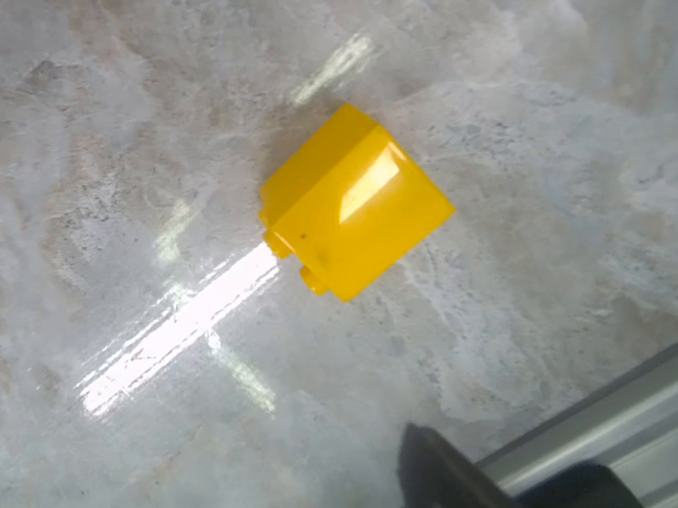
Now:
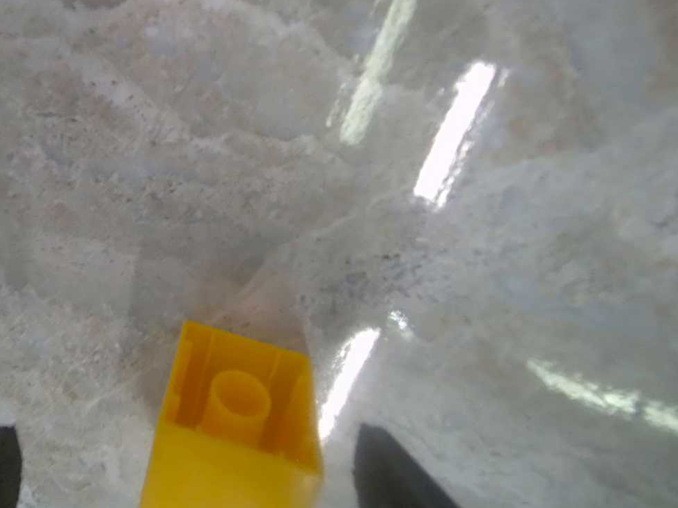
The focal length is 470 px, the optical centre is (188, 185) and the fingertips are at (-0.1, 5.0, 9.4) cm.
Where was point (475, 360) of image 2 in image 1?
[501, 223]
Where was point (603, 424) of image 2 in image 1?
[537, 298]
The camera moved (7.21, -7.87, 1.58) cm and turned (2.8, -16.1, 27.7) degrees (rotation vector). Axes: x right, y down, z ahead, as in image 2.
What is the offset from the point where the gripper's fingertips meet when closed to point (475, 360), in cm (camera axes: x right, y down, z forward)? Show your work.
Match in image 1: (501, 223)
Lens distortion: small
With the camera's turn undone = (501, 223) rotated by (-2.8, 16.1, -27.7) degrees = (717, 30)
Parallax in y = 30 − 360 = -330 px
Pixels from centre = 30 − 185 = -155 px
Depth = (focal length × move down − pixels from centre × move ahead) ÷ parallax = (470 × (-7.87) − (-155) × 1.58) ÷ (-330) = (-3698.9 − (-244.9)) ÷ (-330) = -3454 ÷ (-330) = 10.5 cm
Right of the camera ≈ 6.5 cm
Down from the camera ≈ 3.7 cm
Offset = (right, down, depth) − fingertips = (6.5, 3.7, 10.5) − (-0.1, 5.0, 9.4) = (6.6, -1.3, 1.1) cm
Is that point where the fingertips would close? no
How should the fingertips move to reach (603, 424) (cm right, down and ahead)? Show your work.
Match in image 1: (537, 298)
Lens distortion: small
With the camera's turn undone = (537, 298) rotated by (-2.8, 16.1, -27.7) degrees = (830, 89)
Parallax in y = 89 − 424 = -335 px
Pixels from centre = 89 − 185 = -96 px
Depth = (focal length × move down − pixels from centre × move ahead) ÷ parallax = (470 × (-7.87) − (-96) × 1.58) ÷ (-335) = (-3698.9 − (-151.68)) ÷ (-335) = -3547.22 ÷ (-335) = 10.6 cm
Right of the camera ≈ 9.4 cm
Down from the camera ≈ 5.1 cm
Offset = (right, down, depth) − fingertips = (9.4, 5.1, 10.6) − (-0.1, 5.0, 9.4) = (9.5, 0.1, 1.2) cm
Is that point where the fingertips would close? no
